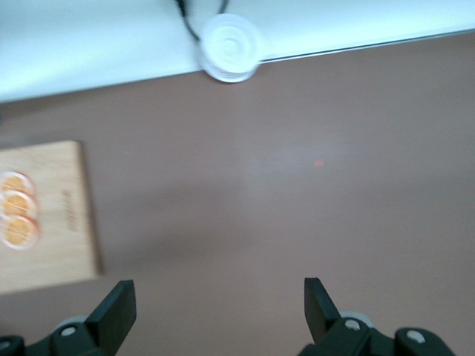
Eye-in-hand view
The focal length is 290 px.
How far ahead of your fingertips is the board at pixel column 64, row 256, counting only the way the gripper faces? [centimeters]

31.1 cm

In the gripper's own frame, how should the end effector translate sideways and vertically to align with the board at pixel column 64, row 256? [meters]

0.282 m left; 0.107 m down

